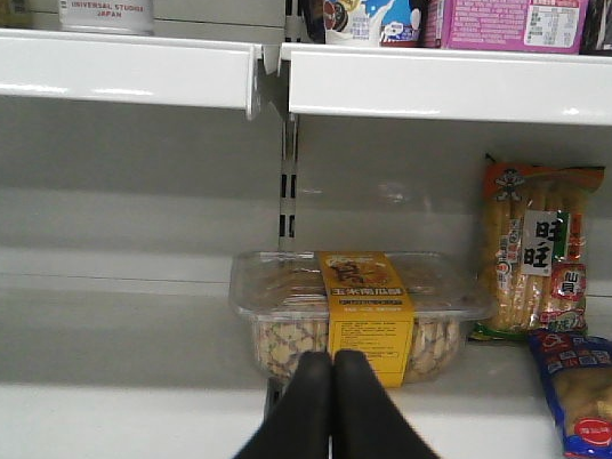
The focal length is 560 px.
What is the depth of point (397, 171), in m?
0.65
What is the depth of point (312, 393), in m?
0.10
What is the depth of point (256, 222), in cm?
66.9
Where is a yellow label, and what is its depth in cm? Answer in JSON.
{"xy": [371, 306], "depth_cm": 47.8}
